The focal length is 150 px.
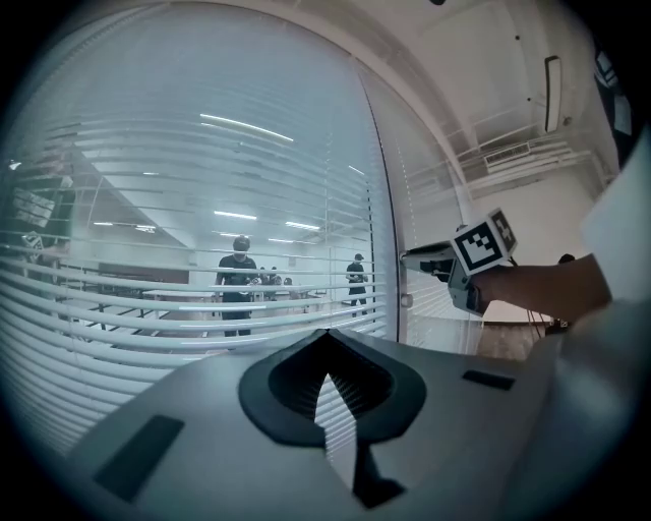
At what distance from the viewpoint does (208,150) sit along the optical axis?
0.14 m

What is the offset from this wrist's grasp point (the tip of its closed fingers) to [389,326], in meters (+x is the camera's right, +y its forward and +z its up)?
(0.119, 0.174, -0.085)

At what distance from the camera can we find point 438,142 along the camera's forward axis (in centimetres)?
97.9

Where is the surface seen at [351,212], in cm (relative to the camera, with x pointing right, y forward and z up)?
(4.4, 26.1, 8.1)

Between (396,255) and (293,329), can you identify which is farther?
(396,255)

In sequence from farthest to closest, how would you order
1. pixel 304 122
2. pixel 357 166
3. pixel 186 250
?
pixel 357 166 > pixel 304 122 > pixel 186 250

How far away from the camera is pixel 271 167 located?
0.614 ft

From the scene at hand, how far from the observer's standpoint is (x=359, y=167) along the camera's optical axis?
0.29 metres

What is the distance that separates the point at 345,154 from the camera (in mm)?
273

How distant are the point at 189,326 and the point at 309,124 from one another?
0.36m

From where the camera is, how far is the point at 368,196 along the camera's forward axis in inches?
11.53

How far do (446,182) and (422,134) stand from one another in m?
0.34

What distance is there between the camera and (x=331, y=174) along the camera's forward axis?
244 millimetres

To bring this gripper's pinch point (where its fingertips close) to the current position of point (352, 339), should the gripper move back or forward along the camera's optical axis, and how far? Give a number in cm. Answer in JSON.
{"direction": "back", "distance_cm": 2.2}

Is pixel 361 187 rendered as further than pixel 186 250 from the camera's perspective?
Yes

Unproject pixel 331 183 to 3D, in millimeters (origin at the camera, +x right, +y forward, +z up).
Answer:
(8, 242, 125)

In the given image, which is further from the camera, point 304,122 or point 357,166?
point 357,166

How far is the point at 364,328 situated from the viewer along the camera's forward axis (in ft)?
0.82

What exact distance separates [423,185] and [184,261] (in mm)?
732

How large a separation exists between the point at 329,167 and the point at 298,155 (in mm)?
58

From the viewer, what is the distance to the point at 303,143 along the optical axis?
0.723 feet

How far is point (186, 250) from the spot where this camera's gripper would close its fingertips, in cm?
16.7

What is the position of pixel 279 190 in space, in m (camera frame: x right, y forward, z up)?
(-0.064, 0.193, 0.092)

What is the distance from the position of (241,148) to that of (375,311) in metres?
0.34

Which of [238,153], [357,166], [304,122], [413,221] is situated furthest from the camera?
[413,221]

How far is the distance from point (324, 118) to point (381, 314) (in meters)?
0.42

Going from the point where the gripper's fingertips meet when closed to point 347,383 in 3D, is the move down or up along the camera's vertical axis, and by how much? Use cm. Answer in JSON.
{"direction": "down", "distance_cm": 2.6}
